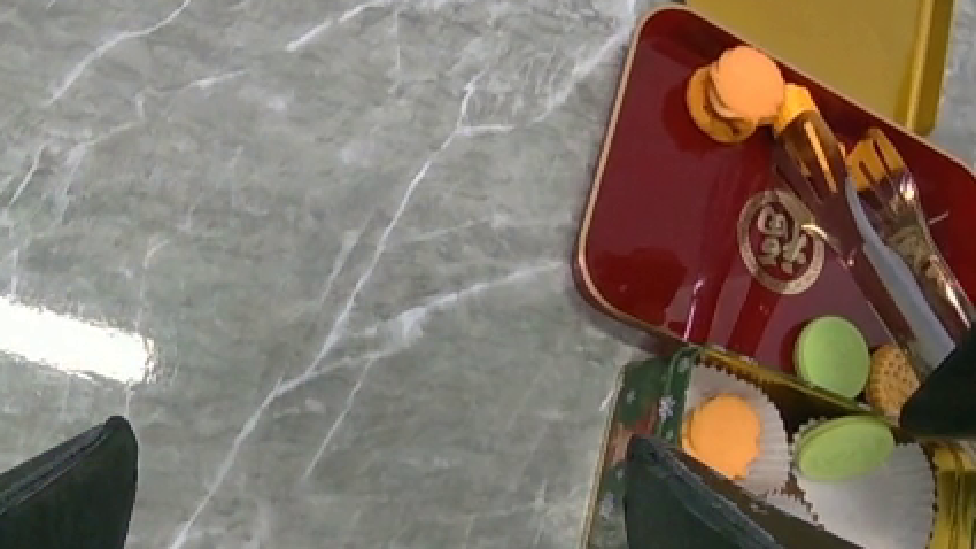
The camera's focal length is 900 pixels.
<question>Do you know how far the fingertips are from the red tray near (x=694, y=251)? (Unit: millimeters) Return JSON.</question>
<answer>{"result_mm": 335}</answer>
